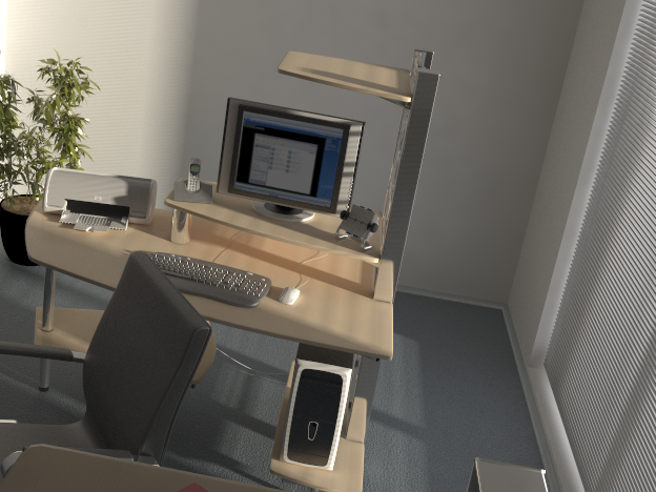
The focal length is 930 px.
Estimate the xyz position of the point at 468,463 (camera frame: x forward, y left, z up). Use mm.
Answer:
(3841, -564, -878)

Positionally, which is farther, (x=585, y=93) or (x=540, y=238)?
(x=540, y=238)

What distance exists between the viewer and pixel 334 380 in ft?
10.6

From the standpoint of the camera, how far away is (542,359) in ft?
15.1

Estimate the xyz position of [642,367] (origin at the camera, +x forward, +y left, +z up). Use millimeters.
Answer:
(3241, -1058, -409)

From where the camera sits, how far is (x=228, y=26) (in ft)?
16.1

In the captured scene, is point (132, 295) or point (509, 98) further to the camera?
point (509, 98)

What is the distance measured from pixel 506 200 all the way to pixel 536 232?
0.31m

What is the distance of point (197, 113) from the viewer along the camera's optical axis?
510cm

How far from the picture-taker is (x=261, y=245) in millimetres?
3689

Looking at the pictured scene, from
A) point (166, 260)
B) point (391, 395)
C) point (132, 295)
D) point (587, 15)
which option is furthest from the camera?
point (587, 15)

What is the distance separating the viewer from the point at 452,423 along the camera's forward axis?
13.5ft

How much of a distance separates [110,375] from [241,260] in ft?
3.51

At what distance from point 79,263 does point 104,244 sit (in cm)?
21

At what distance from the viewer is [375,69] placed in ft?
11.5

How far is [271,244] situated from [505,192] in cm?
188

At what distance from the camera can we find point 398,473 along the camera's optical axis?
12.1 ft

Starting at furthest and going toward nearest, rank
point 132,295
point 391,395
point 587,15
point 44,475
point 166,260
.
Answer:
1. point 587,15
2. point 391,395
3. point 166,260
4. point 132,295
5. point 44,475

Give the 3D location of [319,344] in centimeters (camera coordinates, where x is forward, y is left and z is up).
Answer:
(300, 3, -31)

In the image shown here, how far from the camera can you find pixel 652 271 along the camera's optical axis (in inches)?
130

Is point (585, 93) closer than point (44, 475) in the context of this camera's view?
No

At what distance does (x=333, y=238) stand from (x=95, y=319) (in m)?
1.12

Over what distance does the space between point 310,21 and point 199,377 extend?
219cm
